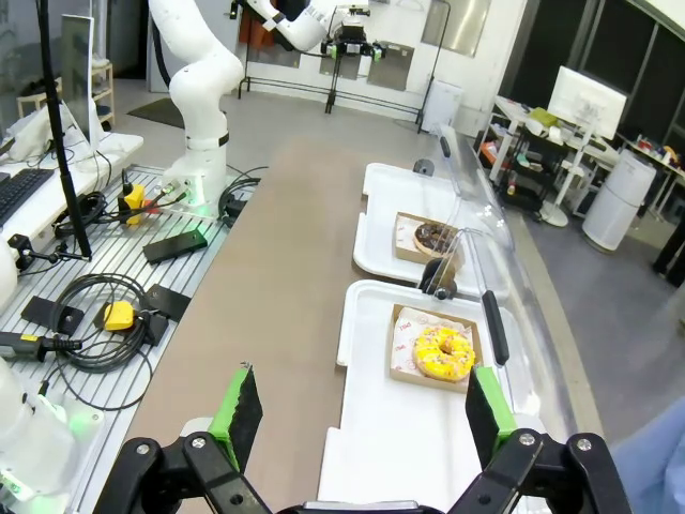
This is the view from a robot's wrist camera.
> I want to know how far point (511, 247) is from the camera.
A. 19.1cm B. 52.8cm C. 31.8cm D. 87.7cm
B
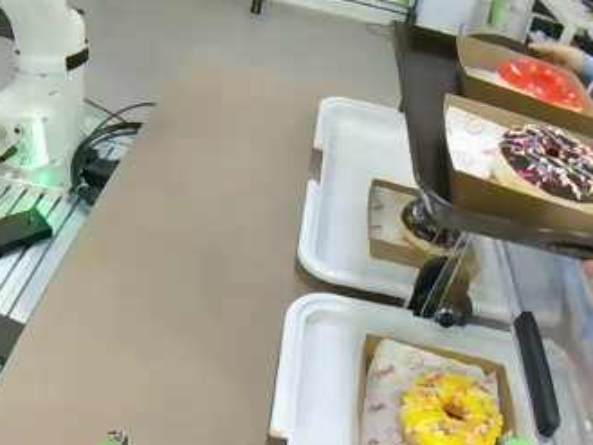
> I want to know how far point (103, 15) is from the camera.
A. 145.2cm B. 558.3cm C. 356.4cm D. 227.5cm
C
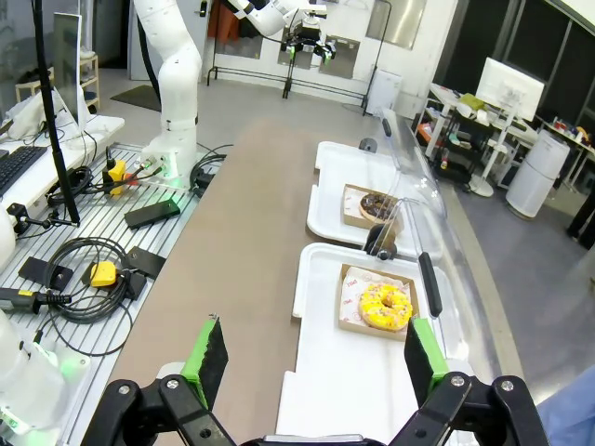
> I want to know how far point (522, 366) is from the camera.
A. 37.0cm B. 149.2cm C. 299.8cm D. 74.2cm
B
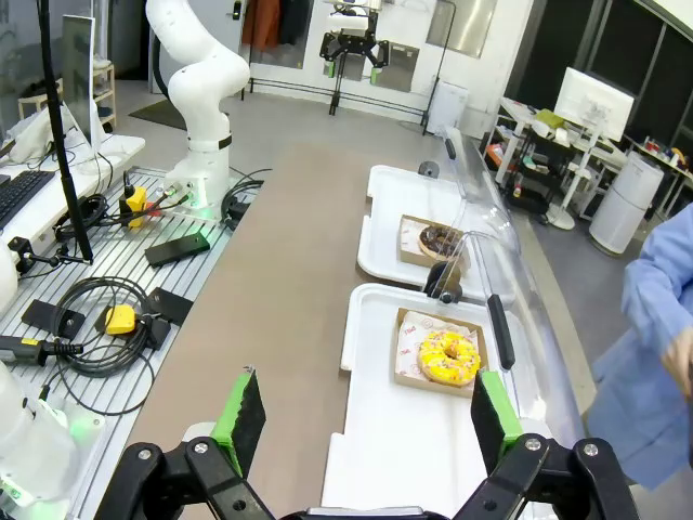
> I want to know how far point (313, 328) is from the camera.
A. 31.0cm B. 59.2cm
B
